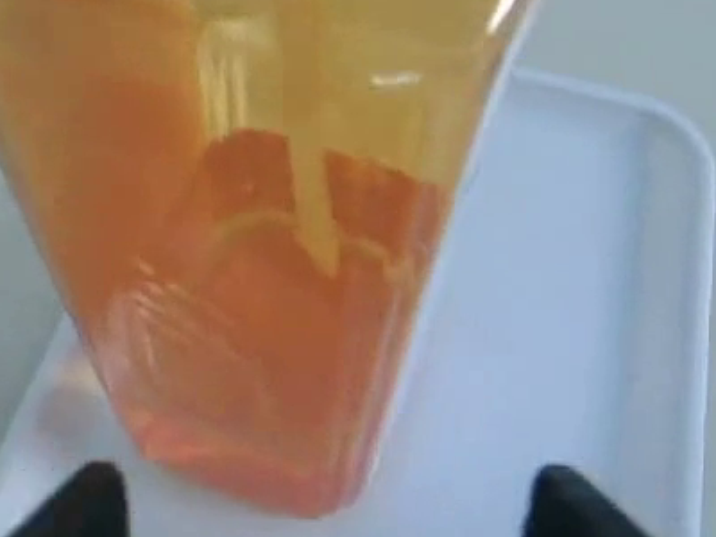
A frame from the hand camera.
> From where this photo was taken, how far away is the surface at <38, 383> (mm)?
266 mm or so.
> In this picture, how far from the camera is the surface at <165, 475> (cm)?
The surface at <165, 475> sits about 25.5 cm away.
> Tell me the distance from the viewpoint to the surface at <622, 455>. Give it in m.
It's 0.271 m away.
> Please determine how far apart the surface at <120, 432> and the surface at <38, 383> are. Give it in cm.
It's about 3.0 cm.
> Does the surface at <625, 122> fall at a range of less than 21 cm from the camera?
No.
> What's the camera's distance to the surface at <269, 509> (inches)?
Maybe 10.0 in.
